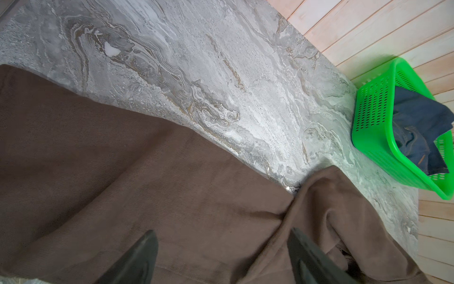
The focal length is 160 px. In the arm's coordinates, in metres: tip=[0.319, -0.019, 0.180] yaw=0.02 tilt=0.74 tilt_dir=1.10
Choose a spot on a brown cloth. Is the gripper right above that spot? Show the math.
Brown cloth: at (107, 174)
Spot straight below the gripper: (177, 200)
Gap right in the picture ≈ -0.090 m
Gap up in the picture ≈ 0.038 m
Picture right, in the arm's axes = (cos(yaw), sin(yaw)) = (cos(0.02), sin(0.02)) = (1.000, 0.020)
Picture up, in the arm's axes = (-sin(yaw), cos(yaw)) = (-0.020, 1.000)
Move = gap right * picture right + gap up * picture up = -0.090 * (1.000, 0.020) + 0.038 * (-0.020, 1.000) = (-0.091, 0.036) m
Target = tip + move = (0.319, -0.019) + (-0.091, 0.036) = (0.228, 0.017) m
Length of the move = sqrt((-0.091)^2 + 0.036^2) = 0.098 m
Lined up (within 0.02 m)? 0.098 >= 0.02, so no
